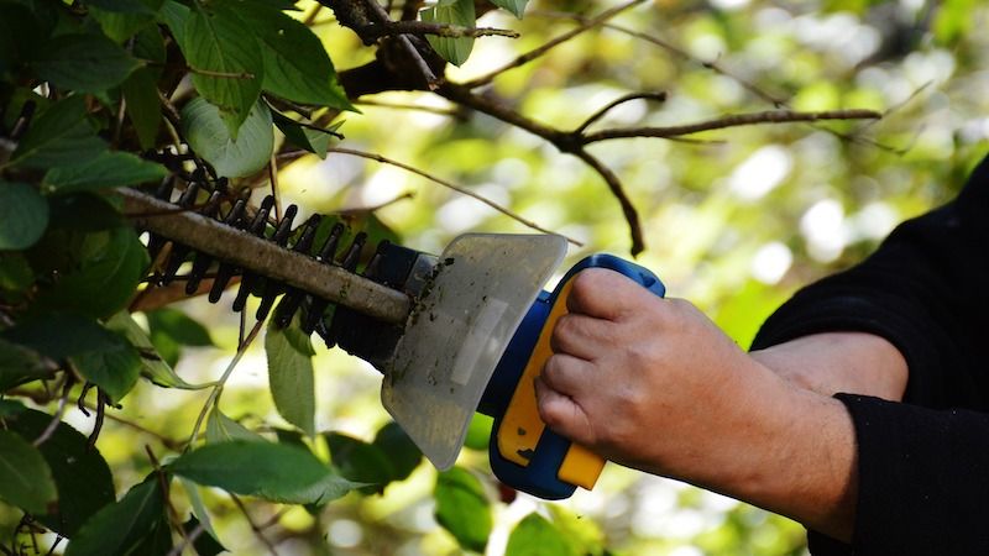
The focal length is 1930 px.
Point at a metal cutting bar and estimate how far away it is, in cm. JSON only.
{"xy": [265, 257], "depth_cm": 124.0}
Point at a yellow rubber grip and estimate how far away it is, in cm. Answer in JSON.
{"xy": [529, 420], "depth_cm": 134.1}
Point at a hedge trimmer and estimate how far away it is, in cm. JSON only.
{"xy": [402, 318], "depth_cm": 133.6}
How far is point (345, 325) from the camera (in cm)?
134.6
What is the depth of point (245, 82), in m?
1.11
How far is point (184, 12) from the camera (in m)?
1.10
